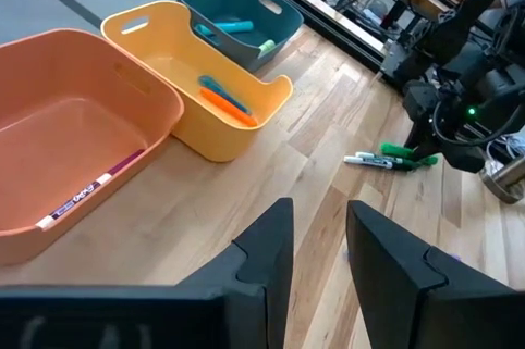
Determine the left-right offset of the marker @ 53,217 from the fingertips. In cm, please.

18.3 centimeters left

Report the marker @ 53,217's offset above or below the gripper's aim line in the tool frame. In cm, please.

7.2 centimeters down

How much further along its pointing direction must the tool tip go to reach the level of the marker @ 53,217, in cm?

approx. 12.4 centimeters

